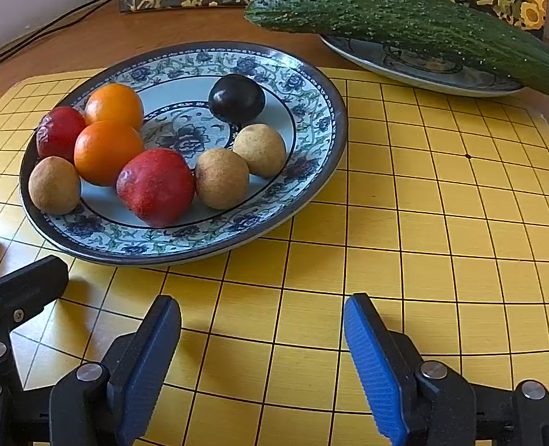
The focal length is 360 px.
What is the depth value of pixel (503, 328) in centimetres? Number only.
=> 11.8
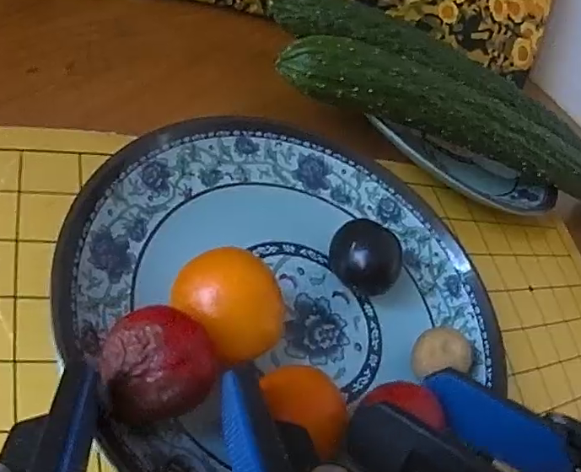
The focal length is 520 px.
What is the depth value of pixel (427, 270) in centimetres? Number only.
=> 22.4
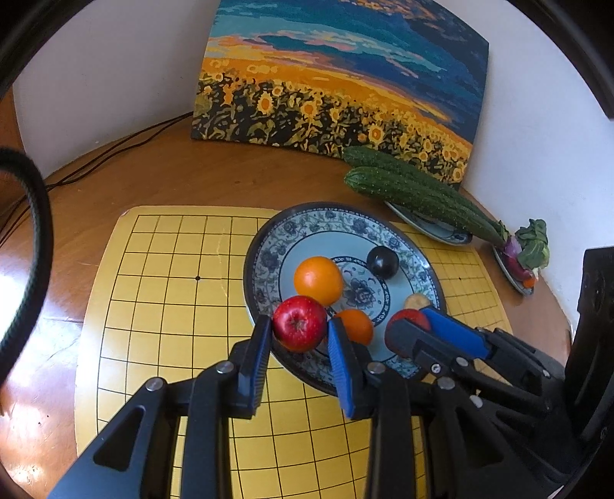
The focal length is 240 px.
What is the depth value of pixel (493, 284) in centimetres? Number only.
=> 25.6
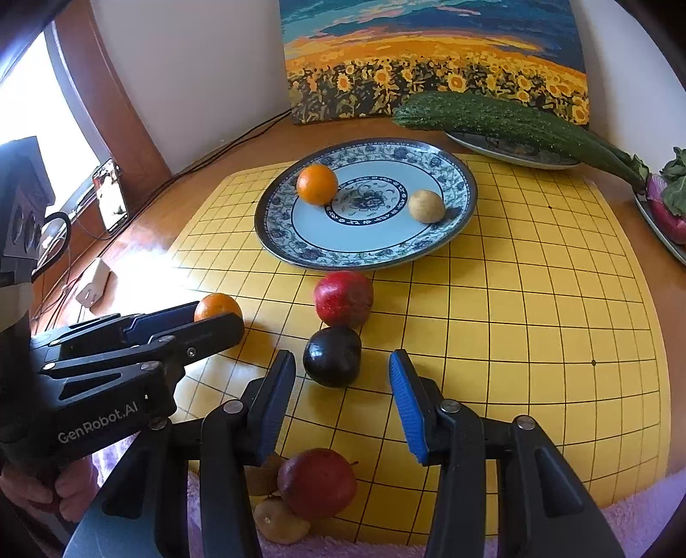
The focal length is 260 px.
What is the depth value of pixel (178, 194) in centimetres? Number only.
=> 36.1
